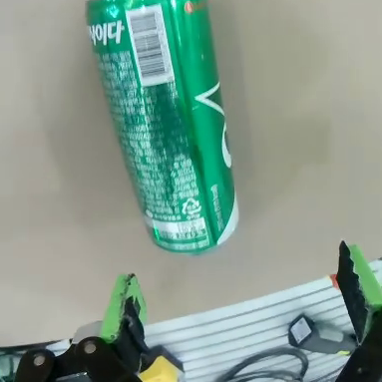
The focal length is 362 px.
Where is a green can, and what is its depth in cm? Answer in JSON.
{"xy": [166, 114], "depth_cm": 14.3}
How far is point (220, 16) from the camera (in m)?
0.178
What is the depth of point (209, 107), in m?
0.151
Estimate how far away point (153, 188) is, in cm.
16.3
